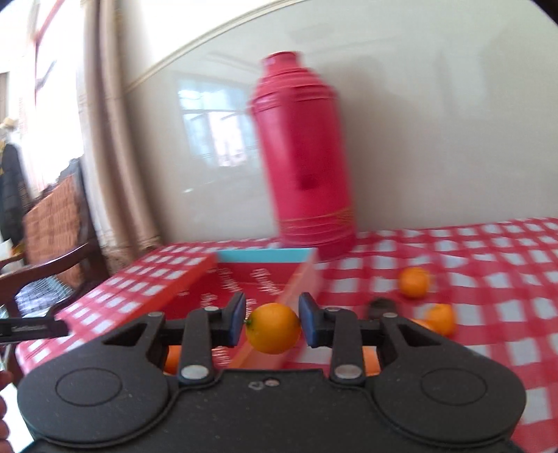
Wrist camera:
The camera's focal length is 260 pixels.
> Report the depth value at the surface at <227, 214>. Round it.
Approx. 68 centimeters.
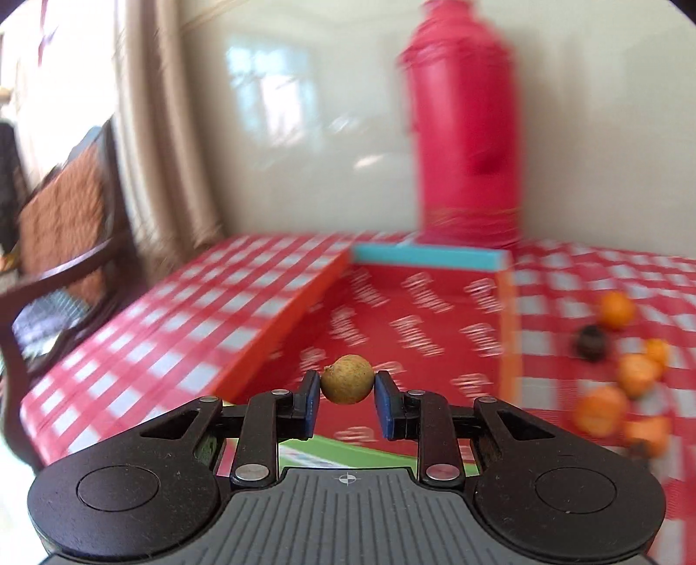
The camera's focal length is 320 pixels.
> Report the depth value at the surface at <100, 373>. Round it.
Approx. 30 centimeters.
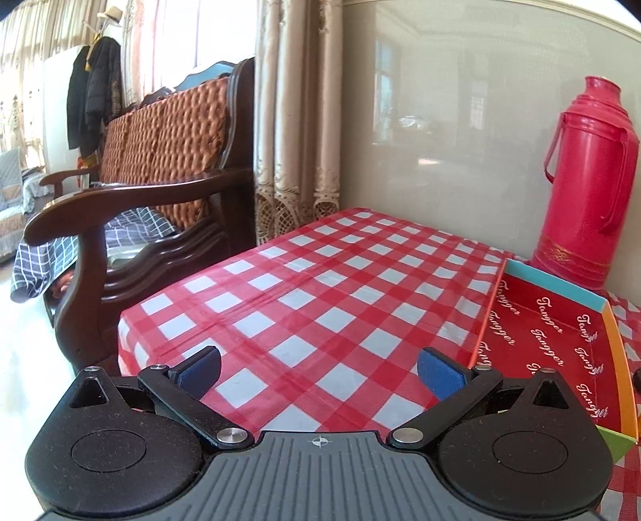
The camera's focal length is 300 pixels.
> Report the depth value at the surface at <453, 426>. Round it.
Approx. 6 centimeters.
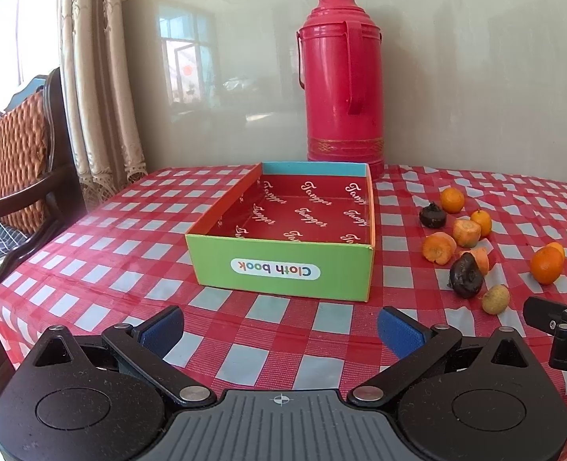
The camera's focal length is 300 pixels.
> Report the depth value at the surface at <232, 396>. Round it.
Approx. 6 centimeters.
